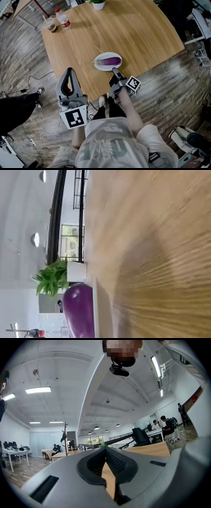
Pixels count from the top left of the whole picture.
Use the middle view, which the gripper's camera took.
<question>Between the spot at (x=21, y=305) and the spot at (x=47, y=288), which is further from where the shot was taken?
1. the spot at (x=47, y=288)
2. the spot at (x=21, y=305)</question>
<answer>2. the spot at (x=21, y=305)</answer>
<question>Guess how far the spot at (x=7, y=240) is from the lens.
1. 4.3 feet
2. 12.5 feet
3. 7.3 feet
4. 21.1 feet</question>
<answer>2. 12.5 feet</answer>
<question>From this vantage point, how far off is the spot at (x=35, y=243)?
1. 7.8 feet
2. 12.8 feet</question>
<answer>2. 12.8 feet</answer>
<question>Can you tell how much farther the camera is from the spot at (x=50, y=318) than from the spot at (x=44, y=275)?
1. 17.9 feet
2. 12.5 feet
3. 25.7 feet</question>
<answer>2. 12.5 feet</answer>
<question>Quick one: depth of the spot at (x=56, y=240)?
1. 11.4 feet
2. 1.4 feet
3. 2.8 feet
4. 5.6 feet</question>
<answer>3. 2.8 feet</answer>
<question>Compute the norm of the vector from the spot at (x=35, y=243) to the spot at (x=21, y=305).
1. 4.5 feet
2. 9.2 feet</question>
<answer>2. 9.2 feet</answer>
